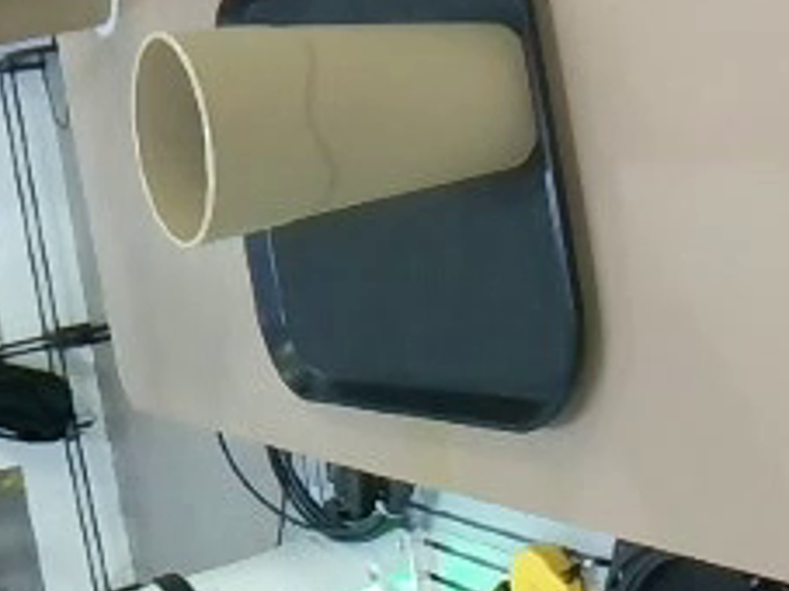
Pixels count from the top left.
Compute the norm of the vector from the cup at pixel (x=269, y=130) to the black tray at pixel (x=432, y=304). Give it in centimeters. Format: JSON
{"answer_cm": 21.1}
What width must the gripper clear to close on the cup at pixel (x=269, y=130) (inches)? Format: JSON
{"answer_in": 2.8}
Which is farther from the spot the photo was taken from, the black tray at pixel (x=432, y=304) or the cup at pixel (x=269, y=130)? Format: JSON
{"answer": "black tray"}
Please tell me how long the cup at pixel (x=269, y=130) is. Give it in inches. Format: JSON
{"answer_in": 6.7}
